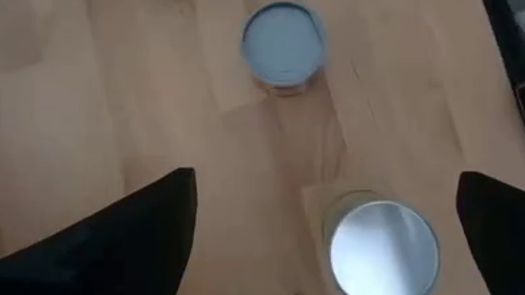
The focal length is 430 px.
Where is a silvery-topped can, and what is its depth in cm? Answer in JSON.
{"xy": [383, 255], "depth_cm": 25.7}
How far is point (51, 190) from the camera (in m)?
0.356
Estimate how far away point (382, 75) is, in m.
0.367
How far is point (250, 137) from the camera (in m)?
0.362
